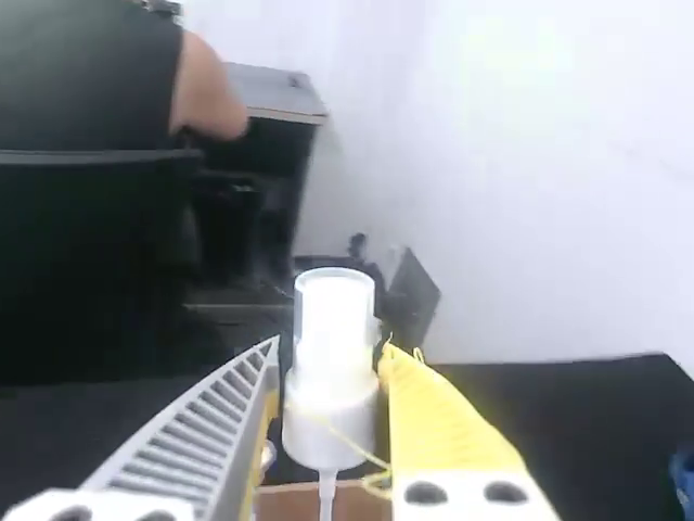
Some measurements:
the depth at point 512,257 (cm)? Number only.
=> 107.9
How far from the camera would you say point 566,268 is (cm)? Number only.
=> 92.7
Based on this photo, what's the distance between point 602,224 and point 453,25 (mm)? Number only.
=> 685
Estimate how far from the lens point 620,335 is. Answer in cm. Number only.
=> 81.5
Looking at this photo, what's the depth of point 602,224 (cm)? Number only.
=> 84.3
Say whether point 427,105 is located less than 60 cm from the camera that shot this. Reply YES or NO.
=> NO
